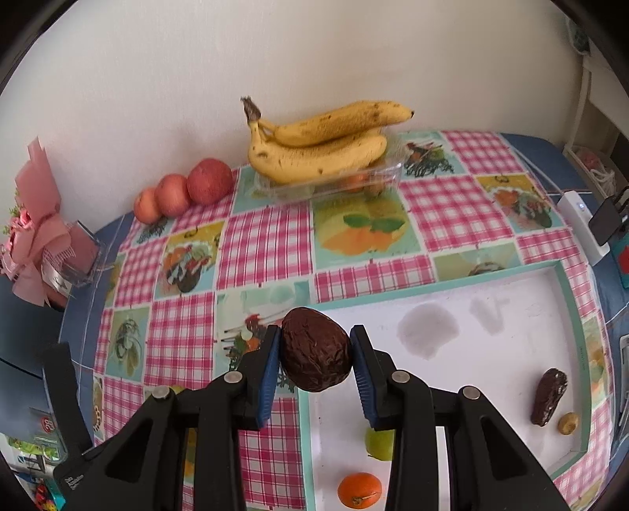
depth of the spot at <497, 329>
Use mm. 176 mm.
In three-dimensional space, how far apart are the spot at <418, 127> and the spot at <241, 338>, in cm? 41.7 cm.
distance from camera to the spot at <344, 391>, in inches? 7.5 in.
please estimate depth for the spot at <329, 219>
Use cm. 28.1 cm.
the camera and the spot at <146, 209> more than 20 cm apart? Yep.
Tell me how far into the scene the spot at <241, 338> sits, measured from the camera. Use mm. 239 mm.
